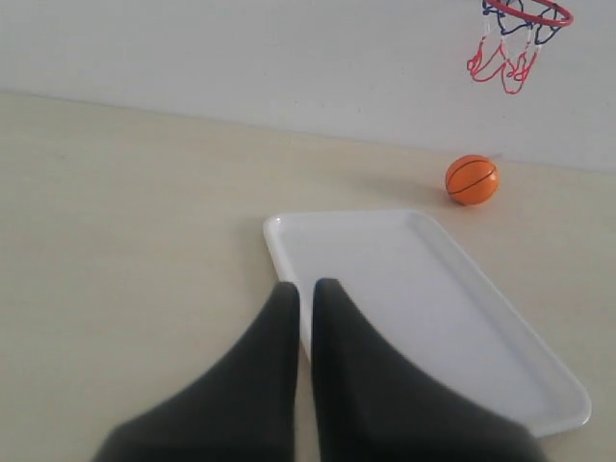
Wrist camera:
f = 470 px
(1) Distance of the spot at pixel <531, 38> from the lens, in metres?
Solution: ~0.603 m
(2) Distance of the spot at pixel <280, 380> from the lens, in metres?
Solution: ~0.071 m
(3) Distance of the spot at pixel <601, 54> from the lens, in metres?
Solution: ~0.615 m
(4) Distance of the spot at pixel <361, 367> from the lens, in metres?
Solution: ~0.076 m
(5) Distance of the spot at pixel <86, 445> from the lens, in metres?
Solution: ~0.266 m
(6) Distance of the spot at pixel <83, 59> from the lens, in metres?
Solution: ~0.613 m
